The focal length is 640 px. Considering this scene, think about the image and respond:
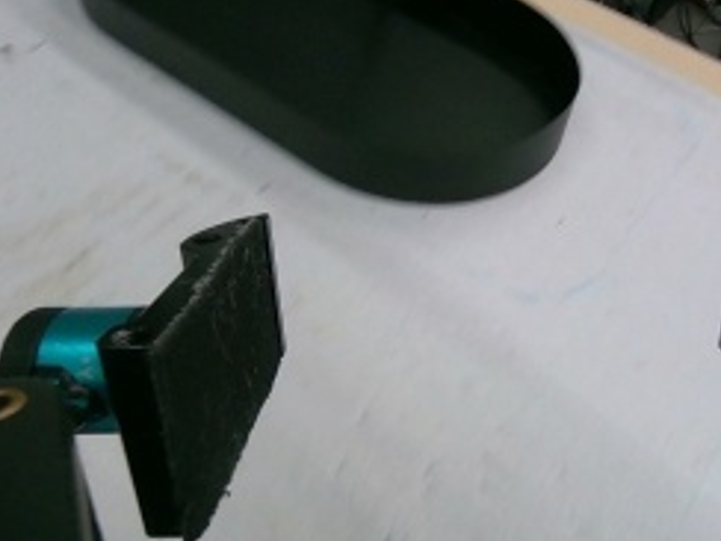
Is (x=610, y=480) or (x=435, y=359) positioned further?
(x=435, y=359)

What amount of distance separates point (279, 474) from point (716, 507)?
5.72 inches

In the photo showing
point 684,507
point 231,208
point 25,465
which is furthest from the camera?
point 231,208

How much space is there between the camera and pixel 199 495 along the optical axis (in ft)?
0.265

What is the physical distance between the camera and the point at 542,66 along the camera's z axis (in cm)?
33.6

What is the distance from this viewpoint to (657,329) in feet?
0.799

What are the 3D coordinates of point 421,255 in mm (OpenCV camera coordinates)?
(26, -6, 266)

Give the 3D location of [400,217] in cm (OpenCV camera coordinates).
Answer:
(1.8, -2.3, 27.9)

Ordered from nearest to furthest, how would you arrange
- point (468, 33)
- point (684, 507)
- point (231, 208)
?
point (684, 507) → point (231, 208) → point (468, 33)

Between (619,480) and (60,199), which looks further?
(60,199)

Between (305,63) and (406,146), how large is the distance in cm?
8.0

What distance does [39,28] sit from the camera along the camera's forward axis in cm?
35.6

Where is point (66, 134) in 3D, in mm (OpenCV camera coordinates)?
(-128, -60, 307)

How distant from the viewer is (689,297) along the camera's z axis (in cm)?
25.5

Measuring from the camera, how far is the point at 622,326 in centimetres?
24.5

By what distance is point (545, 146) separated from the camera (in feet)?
0.935

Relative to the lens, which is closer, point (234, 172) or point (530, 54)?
point (234, 172)

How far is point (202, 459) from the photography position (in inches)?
3.24

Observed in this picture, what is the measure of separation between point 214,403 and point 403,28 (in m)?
0.329

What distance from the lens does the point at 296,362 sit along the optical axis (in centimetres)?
23.4

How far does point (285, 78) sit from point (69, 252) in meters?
0.138

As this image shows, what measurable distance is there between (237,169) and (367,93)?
8.4cm

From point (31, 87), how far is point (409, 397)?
0.778 ft
